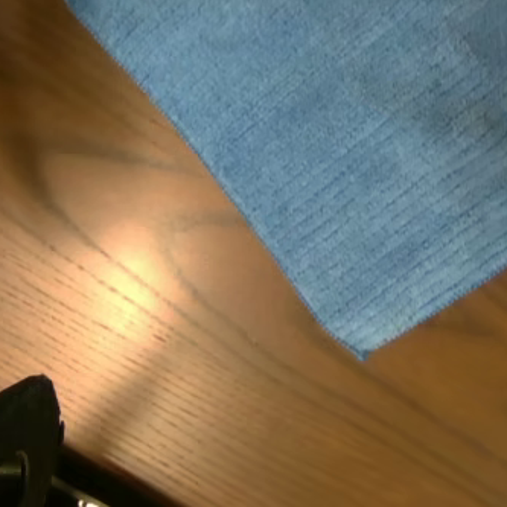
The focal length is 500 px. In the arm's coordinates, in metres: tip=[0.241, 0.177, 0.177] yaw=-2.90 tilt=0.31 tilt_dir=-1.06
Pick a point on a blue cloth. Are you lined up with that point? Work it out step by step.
Blue cloth: pixel (419, 102)
Going straight down, the gripper lands at: (320, 247)
Offset right in the image ≈ 0.052 m
Offset up in the image ≈ 0.080 m
Image right, in the arm's axes = (cos(yaw), sin(yaw)) = (cos(-2.90), sin(-2.90)) = (-0.971, -0.239)
Image up, in the arm's axes = (-sin(yaw), cos(yaw)) = (0.239, -0.971)
Move = offset right * image right + offset up * image up = 0.052 * (-0.971, -0.239) + 0.080 * (0.239, -0.971) = (-0.031, -0.090) m
Target = tip + move = (0.241, 0.177) + (-0.031, -0.090) = (0.210, 0.087) m
Length of the move = sqrt((-0.031)^2 + (-0.090)^2) = 0.095 m
Lined up (within 0.02 m)? 0.095 >= 0.02, so no
